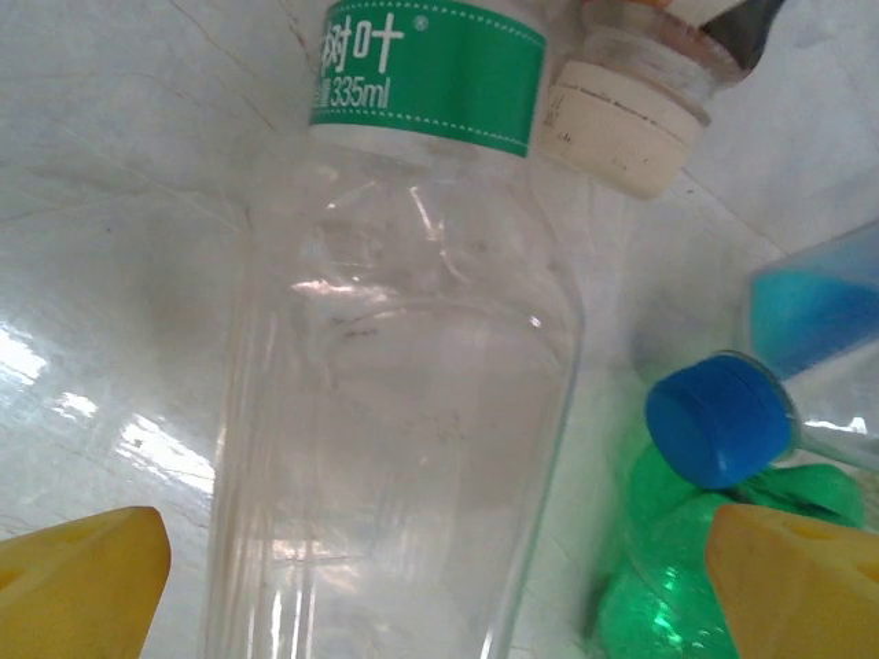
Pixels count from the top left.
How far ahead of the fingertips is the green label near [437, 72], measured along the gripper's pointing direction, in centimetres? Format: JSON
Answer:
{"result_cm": 2.7}
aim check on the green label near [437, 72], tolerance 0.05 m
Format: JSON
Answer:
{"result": false}
